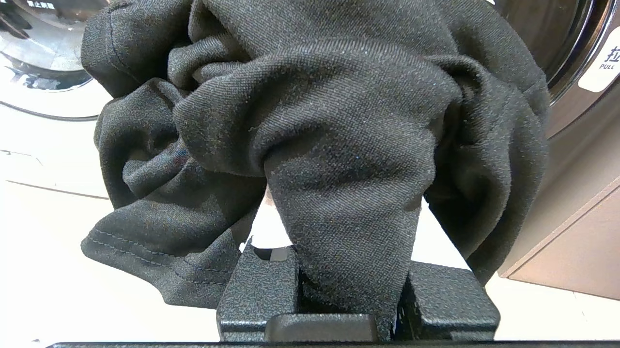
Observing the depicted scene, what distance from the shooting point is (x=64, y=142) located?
2.327ft

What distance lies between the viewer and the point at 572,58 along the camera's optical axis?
0.430m

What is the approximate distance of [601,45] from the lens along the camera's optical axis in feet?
1.357

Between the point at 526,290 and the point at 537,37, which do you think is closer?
the point at 537,37

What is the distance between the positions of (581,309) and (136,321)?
104.7 cm

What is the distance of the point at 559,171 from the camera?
2.000 feet

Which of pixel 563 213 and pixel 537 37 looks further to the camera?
pixel 563 213

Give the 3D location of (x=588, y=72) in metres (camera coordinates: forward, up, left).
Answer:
(0.437, 0.147, -0.387)

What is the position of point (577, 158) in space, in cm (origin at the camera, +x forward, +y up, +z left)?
(57.7, 3.4, -49.2)

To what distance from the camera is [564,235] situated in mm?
690

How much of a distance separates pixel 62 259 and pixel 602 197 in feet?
3.887

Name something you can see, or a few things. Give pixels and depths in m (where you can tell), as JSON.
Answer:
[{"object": "PULL tag", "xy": [603, 63], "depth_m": 0.428}, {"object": "dark garment", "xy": [320, 136]}]

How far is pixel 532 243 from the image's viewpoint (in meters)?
0.743

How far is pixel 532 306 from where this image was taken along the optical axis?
77.8 centimetres

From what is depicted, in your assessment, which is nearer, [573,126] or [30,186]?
[573,126]

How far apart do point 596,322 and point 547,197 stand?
35.7 centimetres

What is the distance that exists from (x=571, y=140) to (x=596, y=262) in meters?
0.381

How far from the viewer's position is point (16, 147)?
0.740 metres
